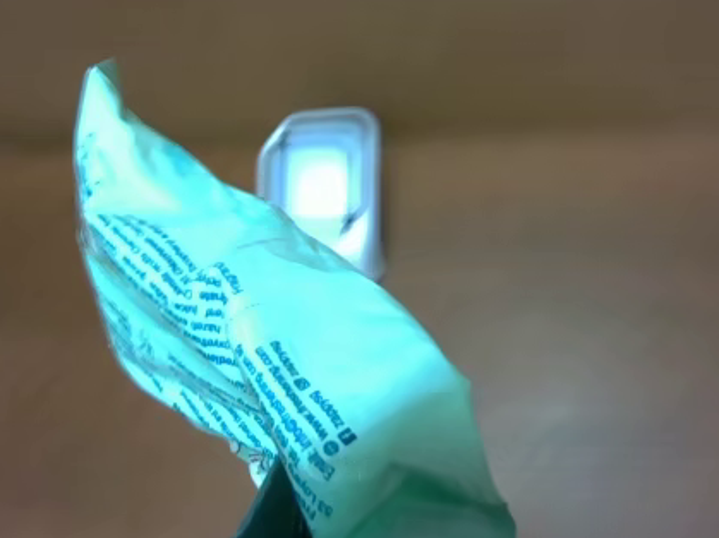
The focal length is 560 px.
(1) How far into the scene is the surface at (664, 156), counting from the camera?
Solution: Around 45.9 centimeters.
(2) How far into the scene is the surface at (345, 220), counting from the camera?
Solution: Around 42.8 centimeters.
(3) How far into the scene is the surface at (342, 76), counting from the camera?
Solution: Around 49.2 centimeters.
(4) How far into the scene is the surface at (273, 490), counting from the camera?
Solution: Around 7.2 centimeters.
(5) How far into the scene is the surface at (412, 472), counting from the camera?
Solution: Around 7.4 centimeters.
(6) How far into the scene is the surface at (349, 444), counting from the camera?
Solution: Around 7.3 centimeters.
